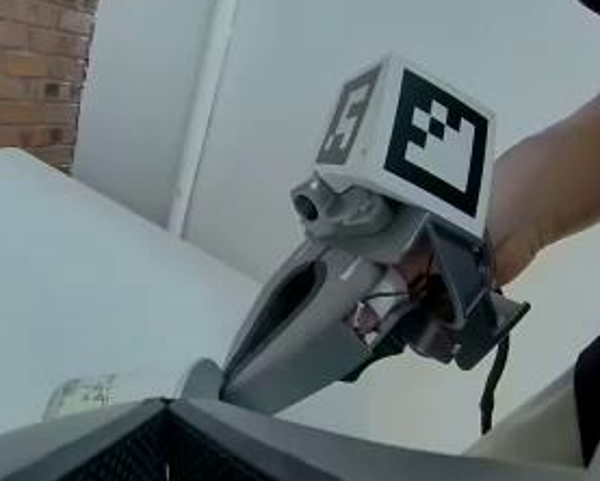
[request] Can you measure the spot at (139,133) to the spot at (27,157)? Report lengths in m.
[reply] 0.267 m
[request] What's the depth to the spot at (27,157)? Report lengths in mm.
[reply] 499 mm
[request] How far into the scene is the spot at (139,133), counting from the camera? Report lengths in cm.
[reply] 67.5 cm
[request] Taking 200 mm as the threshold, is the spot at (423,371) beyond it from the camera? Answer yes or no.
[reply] Yes
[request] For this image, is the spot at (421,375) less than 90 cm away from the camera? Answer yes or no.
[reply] Yes
